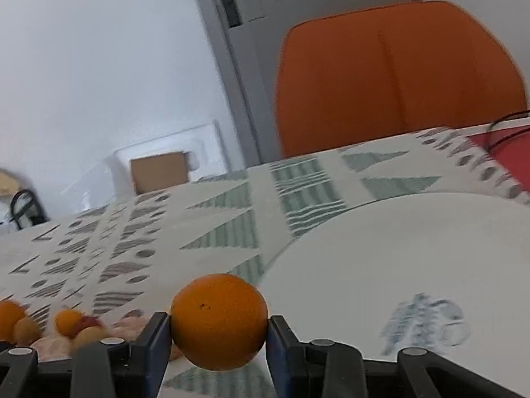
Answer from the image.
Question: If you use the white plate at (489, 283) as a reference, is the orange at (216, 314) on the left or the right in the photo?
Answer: Left.

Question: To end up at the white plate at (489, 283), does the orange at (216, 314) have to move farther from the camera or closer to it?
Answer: Farther.

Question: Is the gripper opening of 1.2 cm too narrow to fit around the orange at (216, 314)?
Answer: Yes.

